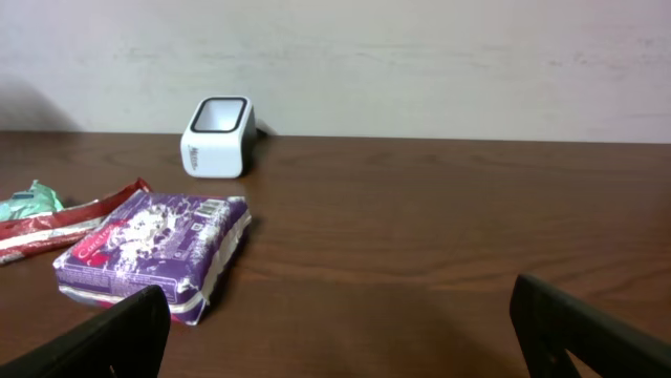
Q: Which direction, left or right, do you sweep the red wrapper seen at (38, 234) to get it farther from the gripper, as the camera sees it?
A: left
Q: With x increasing rightward, is the step dx from the image centre to the purple packet seen at (164, 242) positive?
A: no
Q: Looking from the camera, where would a wedge on the purple packet seen at (164, 242) stop it from drifting sideways into the red wrapper seen at (38, 234), right or left?
A: left
Q: Relative to the gripper in the camera image, which side does the teal packet seen at (36, 201) occupy, right or left?
A: left
Q: For the teal packet seen at (36, 201) to be deleted by the crop, which half of the frame should be trimmed off, right or left?
A: left
